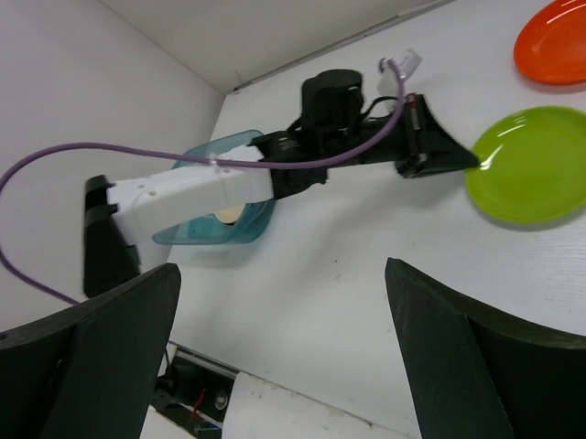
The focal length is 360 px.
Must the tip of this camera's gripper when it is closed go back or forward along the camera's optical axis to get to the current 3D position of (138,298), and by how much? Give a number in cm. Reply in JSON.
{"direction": "back", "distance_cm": 3.9}

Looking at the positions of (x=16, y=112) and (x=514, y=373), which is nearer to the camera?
(x=514, y=373)

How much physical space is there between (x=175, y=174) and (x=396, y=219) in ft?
1.043

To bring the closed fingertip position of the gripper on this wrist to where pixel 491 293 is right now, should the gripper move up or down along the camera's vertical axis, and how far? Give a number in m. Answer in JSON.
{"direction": "down", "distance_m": 0.064}

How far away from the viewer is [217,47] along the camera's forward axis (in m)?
0.945

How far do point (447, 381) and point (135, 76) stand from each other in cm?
104.7

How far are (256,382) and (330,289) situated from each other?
0.197m

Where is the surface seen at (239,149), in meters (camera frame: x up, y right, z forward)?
(0.088, -0.067, 0.439)

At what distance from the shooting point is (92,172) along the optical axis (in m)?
0.845

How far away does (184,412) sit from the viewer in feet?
2.195

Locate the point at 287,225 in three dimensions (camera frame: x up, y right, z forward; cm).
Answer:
(-0.6, -1.3, 68.5)

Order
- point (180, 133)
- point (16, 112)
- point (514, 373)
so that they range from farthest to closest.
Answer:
point (180, 133), point (16, 112), point (514, 373)

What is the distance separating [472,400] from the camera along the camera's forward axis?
77 mm

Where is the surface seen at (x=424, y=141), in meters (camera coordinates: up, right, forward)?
(0.097, 0.155, 0.431)

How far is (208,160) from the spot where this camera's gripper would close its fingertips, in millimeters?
307

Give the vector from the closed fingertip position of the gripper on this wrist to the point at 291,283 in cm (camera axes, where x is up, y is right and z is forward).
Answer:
(-8.6, 0.0, 47.4)

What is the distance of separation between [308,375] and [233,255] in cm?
31.1

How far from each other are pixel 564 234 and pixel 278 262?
0.426 m

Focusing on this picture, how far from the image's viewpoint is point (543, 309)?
0.379m

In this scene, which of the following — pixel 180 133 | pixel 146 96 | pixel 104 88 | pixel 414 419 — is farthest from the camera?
pixel 180 133

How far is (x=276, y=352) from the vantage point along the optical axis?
0.587 meters

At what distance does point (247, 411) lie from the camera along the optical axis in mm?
574

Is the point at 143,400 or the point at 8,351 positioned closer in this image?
the point at 8,351

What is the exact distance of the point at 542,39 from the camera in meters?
0.490

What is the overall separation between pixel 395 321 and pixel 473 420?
6.1cm

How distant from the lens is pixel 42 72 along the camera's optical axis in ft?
2.569

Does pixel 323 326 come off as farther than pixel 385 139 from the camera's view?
Yes
